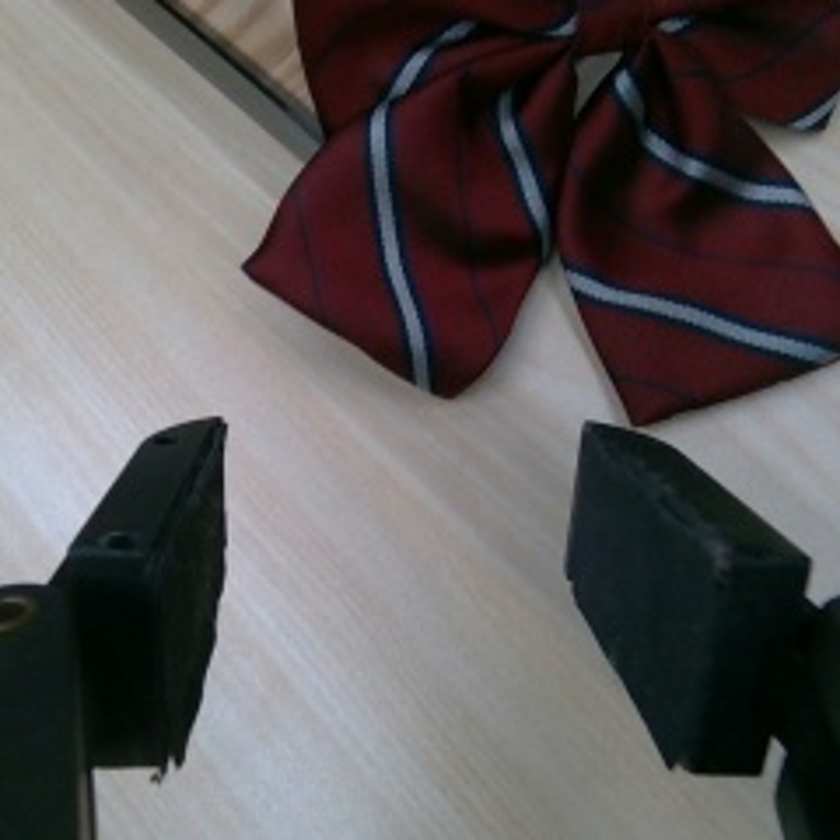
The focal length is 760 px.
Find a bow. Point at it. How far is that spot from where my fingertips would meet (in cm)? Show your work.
Where the fingertips would meet: pixel (384, 463), depth ≈ 11.2 cm
Bow: pixel (470, 176), depth ≈ 17.4 cm
Ahead = object depth - fingertip depth = 17.4 - 11.2 = 6.2 cm
Right of the fingertips ≈ 2.5 cm
Down from the fingertips ≈ -6.2 cm
Distance = √(ahead² + right² + down²) = √(6.2² + 2.5² + (-6.2)²) = 9.1 cm
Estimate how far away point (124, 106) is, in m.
0.227
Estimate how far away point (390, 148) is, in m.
0.168
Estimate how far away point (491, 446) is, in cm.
18.7
